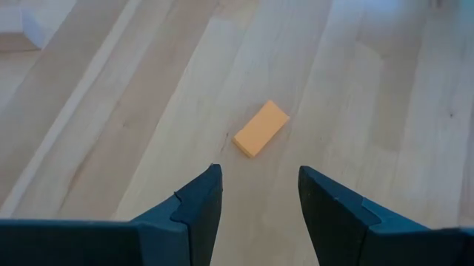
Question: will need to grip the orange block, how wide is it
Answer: Approx. 1.2 inches

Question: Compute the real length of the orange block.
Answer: Approx. 2.6 inches

